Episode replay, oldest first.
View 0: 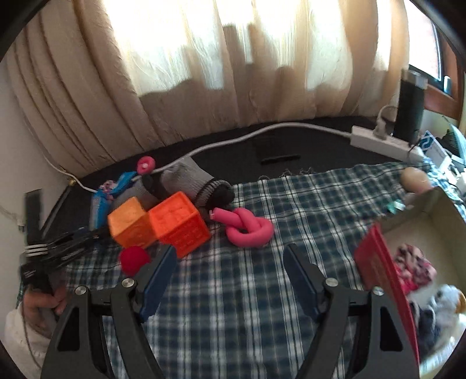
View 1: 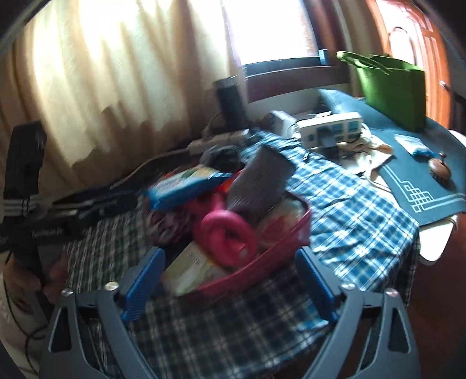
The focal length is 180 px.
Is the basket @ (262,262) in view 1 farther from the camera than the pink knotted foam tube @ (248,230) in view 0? No
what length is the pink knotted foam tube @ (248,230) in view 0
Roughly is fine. 73mm
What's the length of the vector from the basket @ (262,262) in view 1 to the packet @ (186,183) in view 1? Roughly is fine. 113mm
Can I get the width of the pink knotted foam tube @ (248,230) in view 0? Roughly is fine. 44mm
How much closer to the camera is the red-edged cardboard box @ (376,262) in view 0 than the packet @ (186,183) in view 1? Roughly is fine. 76mm
